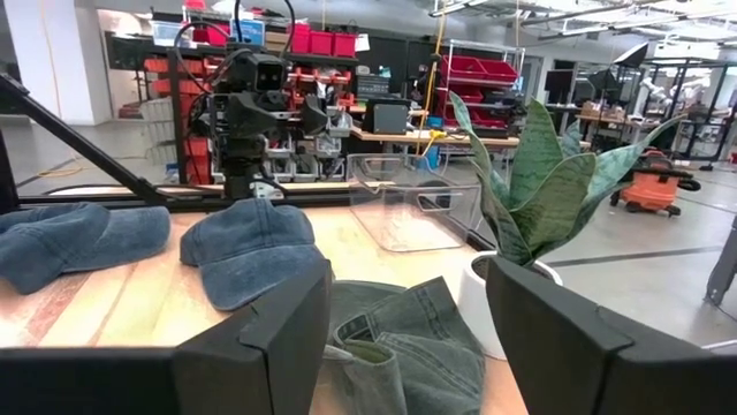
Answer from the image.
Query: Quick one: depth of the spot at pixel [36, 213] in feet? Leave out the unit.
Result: 1.7
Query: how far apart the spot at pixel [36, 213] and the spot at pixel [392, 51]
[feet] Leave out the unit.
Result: 16.4
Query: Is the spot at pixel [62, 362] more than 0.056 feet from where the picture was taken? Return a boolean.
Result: True
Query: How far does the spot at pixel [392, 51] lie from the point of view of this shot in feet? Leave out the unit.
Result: 16.3
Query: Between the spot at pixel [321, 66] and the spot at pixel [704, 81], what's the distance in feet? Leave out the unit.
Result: 17.6
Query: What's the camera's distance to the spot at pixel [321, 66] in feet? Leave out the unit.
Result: 7.3
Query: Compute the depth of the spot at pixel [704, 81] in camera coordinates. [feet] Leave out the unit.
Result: 15.7
